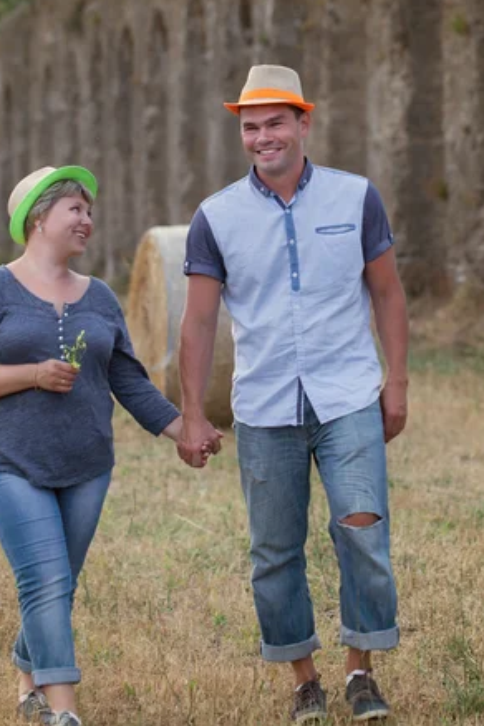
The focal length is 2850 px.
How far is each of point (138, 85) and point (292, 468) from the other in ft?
148

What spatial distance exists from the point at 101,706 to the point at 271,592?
2.36 ft

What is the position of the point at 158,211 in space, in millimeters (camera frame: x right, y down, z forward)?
(-1535, -2781, 52283)

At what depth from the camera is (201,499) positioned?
15.1 metres

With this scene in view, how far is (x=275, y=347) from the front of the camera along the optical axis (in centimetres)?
838

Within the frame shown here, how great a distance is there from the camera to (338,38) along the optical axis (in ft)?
116

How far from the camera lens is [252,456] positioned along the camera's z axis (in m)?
8.48

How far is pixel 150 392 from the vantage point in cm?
906

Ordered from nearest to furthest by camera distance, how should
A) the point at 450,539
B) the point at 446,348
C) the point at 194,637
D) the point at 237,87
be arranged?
the point at 194,637, the point at 450,539, the point at 446,348, the point at 237,87

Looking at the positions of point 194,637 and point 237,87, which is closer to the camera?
point 194,637

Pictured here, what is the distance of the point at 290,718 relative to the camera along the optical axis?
8.50m

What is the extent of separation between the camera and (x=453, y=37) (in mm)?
29358

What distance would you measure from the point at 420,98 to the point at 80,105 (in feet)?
95.8

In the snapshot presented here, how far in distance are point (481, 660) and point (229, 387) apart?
962 cm

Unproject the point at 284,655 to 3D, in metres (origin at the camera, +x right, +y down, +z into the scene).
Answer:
(0.13, 0.88, 8.59)

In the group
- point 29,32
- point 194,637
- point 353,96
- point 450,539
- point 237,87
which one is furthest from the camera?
point 29,32

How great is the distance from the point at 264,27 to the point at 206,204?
31482mm

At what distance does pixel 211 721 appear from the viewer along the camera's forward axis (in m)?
8.42

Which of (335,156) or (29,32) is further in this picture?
(29,32)

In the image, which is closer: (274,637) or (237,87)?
(274,637)

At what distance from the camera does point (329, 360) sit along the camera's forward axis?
8.38m

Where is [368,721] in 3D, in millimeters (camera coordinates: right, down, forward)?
(371, 1050, 8324)

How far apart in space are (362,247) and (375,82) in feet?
80.9
